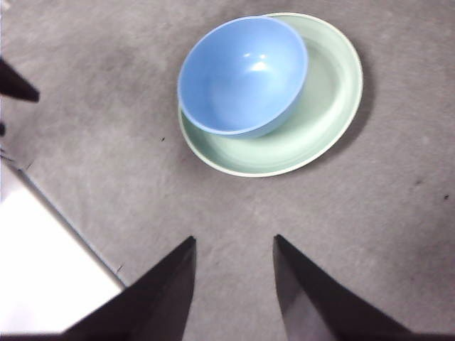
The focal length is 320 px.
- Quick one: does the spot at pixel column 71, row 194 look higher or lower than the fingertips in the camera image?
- In the camera image, the spot at pixel column 71, row 194 appears higher than the fingertips.
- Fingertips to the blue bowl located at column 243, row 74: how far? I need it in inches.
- 11.5 inches, roughly.
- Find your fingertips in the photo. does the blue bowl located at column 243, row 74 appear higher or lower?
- In the photo, the blue bowl located at column 243, row 74 appears higher than the fingertips.
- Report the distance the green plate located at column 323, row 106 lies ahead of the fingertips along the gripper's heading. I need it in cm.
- 23.2 centimetres or so.
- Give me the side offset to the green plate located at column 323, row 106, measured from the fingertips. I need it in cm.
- Should be 9.4 centimetres to the right.
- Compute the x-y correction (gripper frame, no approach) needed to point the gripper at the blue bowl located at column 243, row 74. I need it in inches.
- You'd move 0.5 inches to the right and 1.6 inches up.
